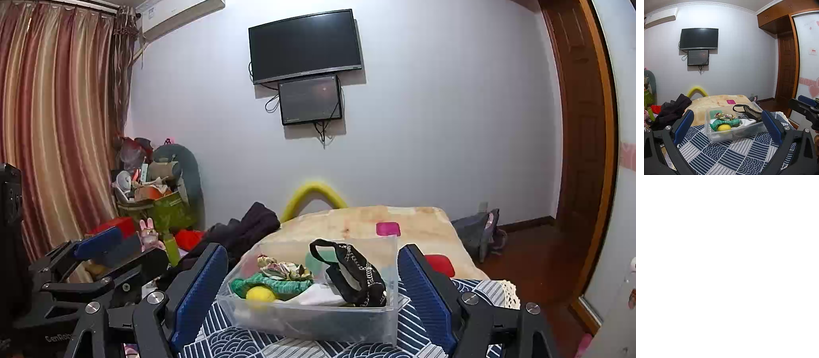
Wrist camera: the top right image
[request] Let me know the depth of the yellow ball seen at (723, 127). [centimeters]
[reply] About 26.5cm.
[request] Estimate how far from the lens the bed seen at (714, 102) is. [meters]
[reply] Estimated at 0.797m.
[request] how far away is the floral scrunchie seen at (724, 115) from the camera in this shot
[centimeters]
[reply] Close to 29.7cm.
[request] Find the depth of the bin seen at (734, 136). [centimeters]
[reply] Roughly 26.9cm from the viewpoint.
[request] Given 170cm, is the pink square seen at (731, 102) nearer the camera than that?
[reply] Yes
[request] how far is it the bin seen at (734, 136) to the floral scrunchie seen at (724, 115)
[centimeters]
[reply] About 8.8cm, straight-line.
